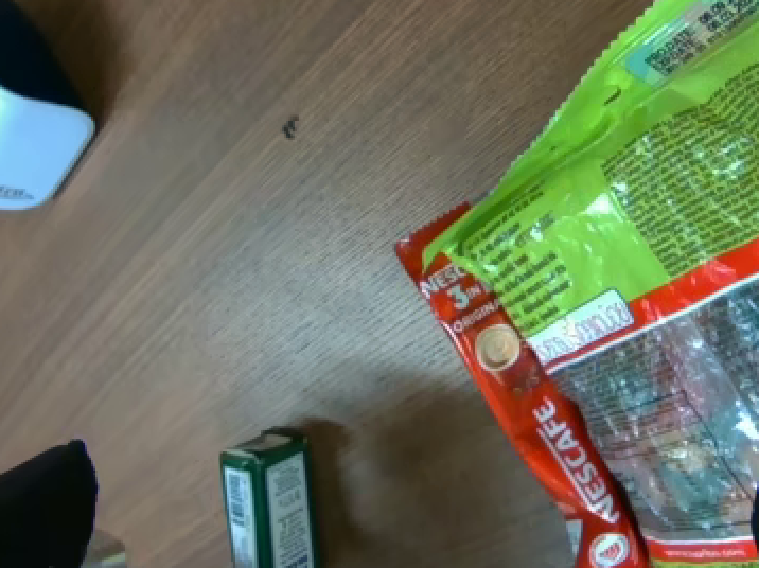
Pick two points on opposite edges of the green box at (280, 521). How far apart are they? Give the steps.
Actual size ≈ 3.8 cm
Edges: (229, 526), (313, 518)
Size in the image = √((313 − 229)² + (526 − 518)²) = 84 px
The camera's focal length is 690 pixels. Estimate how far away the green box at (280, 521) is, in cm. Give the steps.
Distance from the camera = focal length × actual size / size in the image = 690 × 3.8 / 84 = 31.2 cm
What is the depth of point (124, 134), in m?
0.377
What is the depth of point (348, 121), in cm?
29.8
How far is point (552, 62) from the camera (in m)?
0.249
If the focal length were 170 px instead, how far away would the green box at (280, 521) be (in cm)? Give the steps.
Distance from the camera = focal length × actual size / size in the image = 170 × 3.8 / 84 = 7.7 cm
